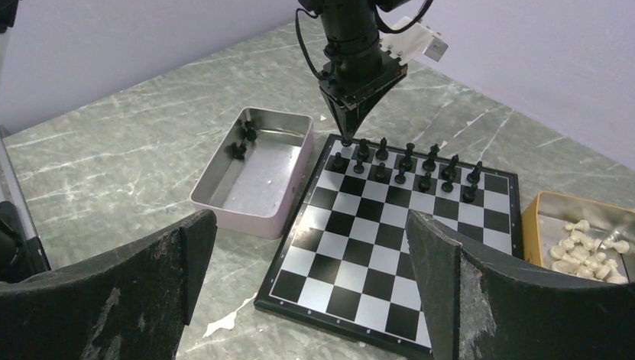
Checking: how far is the point at (340, 15) from the point at (412, 286)?
A) 51.9 cm
B) 91.0 cm
C) 16.8 cm
D) 29.6 cm
D

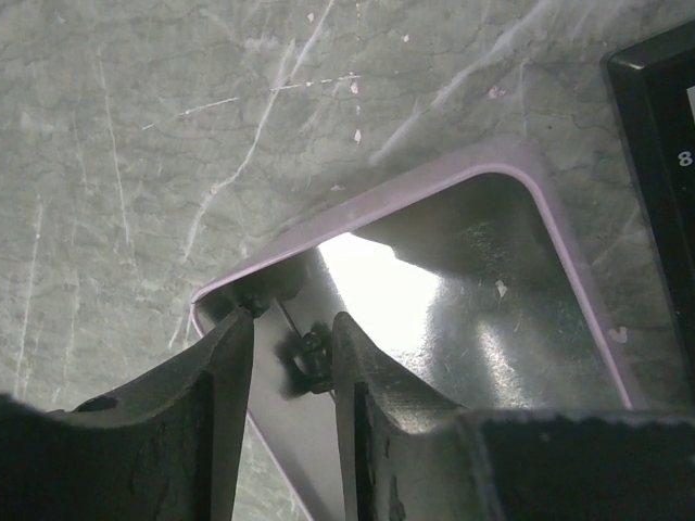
Checking: how far is the point at (337, 187) from the point at (96, 125)?
A) 12.0 cm
B) 115.9 cm
C) 54.4 cm
D) 25.5 cm
A

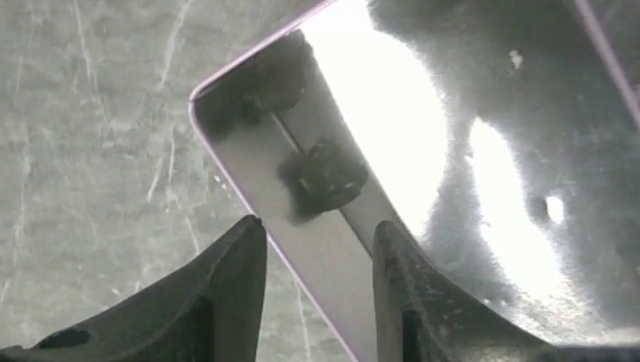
Checking: how far is the point at (467, 239) from the point at (511, 3)?
A) 8.9 cm
B) 40.2 cm
C) 19.0 cm
A

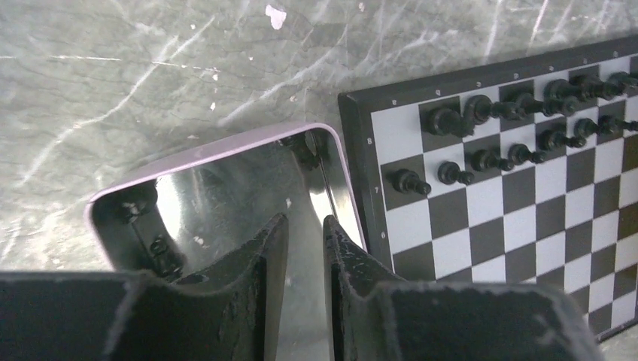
Checking: how far is the point at (37, 212) from the point at (548, 277)?
A) 117.3 cm
B) 65.3 cm
C) 36.4 cm
C

